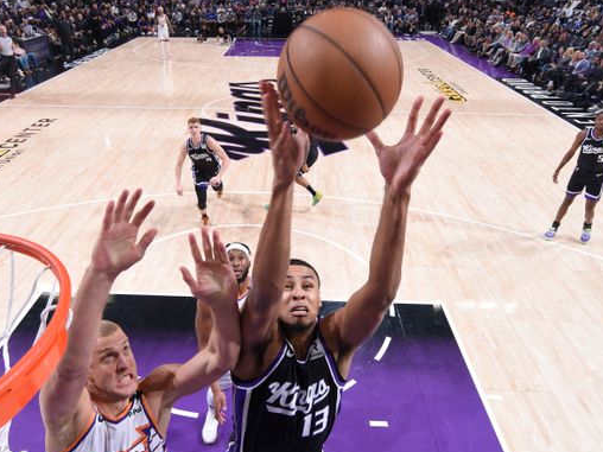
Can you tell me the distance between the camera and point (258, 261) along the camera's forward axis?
1745 mm

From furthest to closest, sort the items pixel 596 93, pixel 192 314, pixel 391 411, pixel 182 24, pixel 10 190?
1. pixel 182 24
2. pixel 596 93
3. pixel 10 190
4. pixel 192 314
5. pixel 391 411

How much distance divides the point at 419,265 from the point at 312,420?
160 inches

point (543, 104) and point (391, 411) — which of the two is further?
point (543, 104)

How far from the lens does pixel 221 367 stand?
1.94 m

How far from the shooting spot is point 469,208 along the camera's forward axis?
770 centimetres

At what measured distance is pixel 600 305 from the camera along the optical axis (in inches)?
219

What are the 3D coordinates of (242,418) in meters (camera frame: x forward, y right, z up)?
(2.28, -0.26, -0.86)

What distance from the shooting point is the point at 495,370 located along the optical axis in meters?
4.54

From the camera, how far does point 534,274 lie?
605 cm

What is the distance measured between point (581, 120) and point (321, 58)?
1230 cm

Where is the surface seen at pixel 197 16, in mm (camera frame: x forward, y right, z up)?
(23071, -4555, 9091)

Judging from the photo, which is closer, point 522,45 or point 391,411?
point 391,411

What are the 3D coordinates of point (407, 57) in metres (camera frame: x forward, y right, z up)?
(19.24, 3.72, 5.94)

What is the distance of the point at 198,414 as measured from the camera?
3.93 meters

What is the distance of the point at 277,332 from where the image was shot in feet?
6.90

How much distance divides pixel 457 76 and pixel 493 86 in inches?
49.5

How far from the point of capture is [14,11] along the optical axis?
790 inches

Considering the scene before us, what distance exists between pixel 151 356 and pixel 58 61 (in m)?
16.3

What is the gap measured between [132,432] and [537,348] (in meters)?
4.00

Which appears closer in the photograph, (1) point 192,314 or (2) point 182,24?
(1) point 192,314

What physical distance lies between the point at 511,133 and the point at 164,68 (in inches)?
417

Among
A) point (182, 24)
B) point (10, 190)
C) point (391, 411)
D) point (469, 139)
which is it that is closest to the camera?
point (391, 411)
